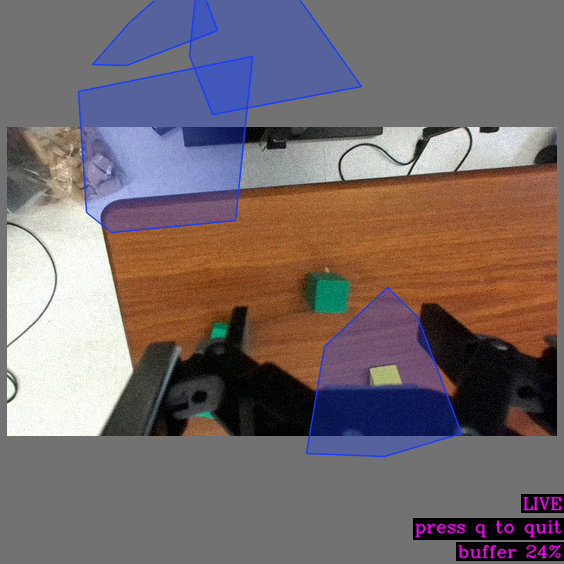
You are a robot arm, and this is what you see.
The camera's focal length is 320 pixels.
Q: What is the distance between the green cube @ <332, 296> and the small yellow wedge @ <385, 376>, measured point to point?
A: 123 millimetres
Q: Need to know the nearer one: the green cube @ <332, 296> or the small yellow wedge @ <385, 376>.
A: the green cube
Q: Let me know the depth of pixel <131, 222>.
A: 263 millimetres
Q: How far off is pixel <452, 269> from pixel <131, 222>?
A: 307 millimetres
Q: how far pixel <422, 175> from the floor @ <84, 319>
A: 1028 millimetres
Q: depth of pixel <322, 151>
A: 955 millimetres
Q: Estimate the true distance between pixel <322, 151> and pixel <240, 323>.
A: 928 millimetres
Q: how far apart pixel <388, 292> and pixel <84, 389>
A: 1095 millimetres
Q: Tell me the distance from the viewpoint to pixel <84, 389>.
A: 1033 millimetres
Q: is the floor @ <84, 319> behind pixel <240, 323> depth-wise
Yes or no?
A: yes
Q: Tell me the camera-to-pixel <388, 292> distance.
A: 316 millimetres
